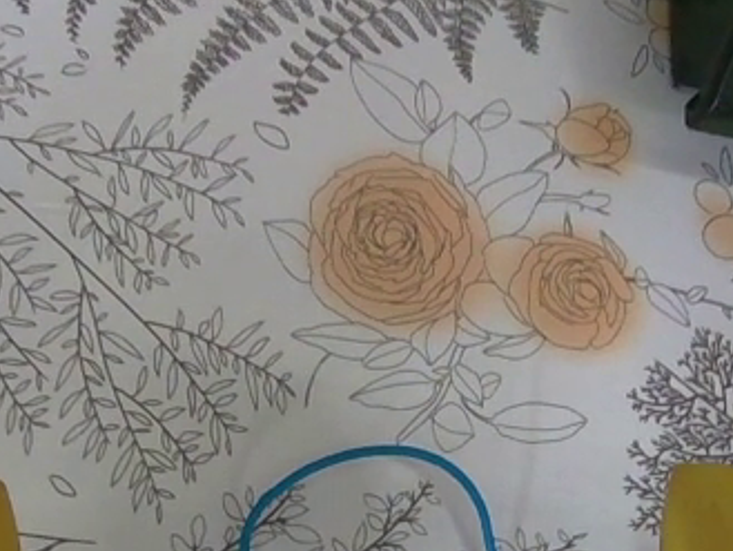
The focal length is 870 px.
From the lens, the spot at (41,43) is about 18.8cm away.
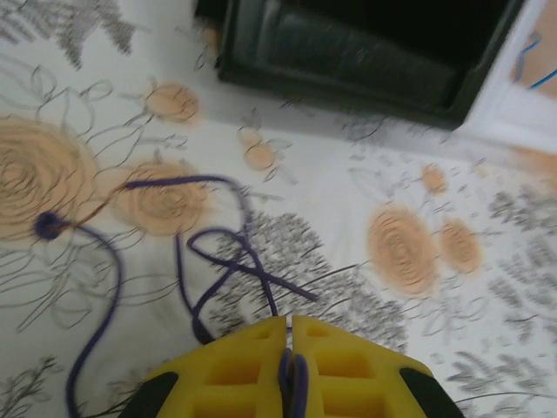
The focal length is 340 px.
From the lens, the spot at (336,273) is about 13.4cm away.
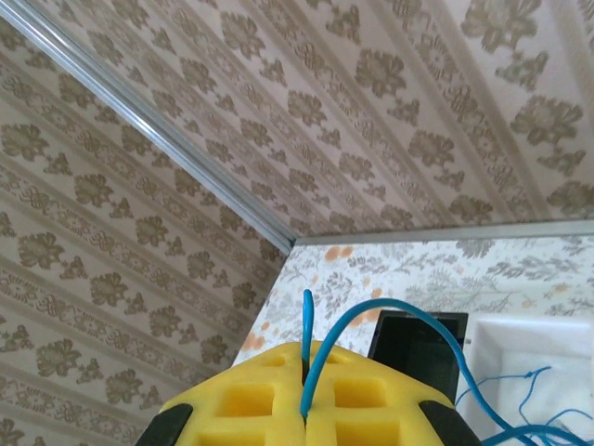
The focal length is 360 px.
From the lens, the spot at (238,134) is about 69.0cm away.
